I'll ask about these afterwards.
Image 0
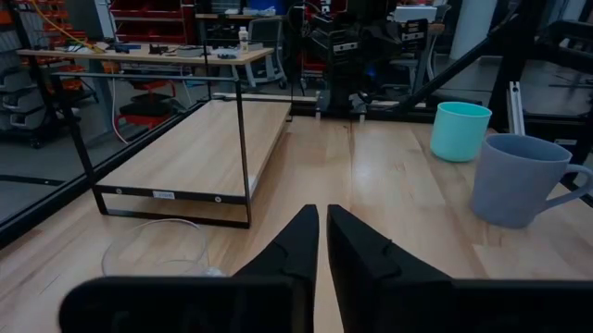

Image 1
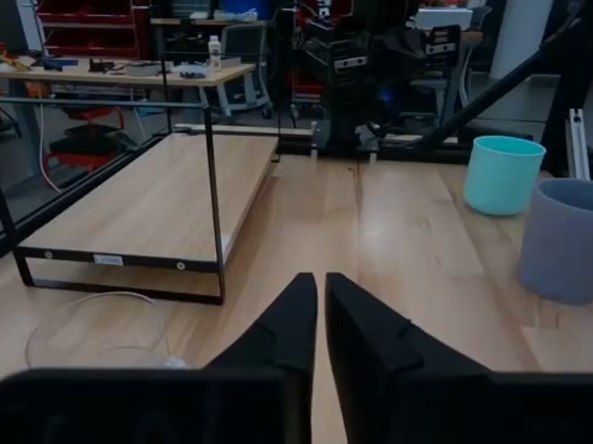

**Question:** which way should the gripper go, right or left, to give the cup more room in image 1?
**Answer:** left

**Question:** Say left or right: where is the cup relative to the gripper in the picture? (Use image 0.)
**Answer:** right

